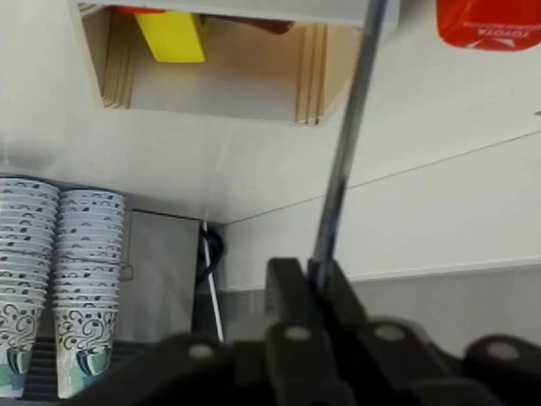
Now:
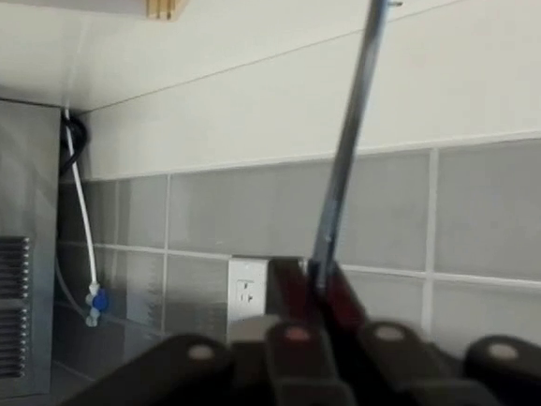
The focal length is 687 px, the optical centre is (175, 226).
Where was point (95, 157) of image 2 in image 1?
[231, 269]
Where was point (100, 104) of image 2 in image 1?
[237, 217]
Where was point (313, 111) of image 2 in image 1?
[459, 221]
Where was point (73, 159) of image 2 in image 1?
[209, 270]
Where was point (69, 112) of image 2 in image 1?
[207, 225]
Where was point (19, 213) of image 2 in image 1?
[154, 320]
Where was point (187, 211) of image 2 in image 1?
hidden
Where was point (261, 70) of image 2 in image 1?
[403, 182]
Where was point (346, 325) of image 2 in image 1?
on the gripper
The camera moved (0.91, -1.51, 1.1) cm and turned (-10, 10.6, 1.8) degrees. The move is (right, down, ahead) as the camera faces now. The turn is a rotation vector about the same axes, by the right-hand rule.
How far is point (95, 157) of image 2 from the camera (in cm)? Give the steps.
Same point in image 1: (231, 269)
Lens distortion: small
Corrected for the turn = (231, 269) rotated by (10, -10.6, -1.8) degrees = (103, 149)
Disparity in x = 103 − 95 = 8 px, too small to triangulate
Depth by eye ≈ 109.4 cm
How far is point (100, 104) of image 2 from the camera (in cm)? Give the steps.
Same point in image 1: (237, 217)
Lens distortion: small
Corrected for the turn = (237, 217) rotated by (10, -10.6, -1.8) degrees = (107, 95)
Disparity in y = 95 − 104 = -9 px, too small to triangulate
Depth by eye ≈ 104.3 cm
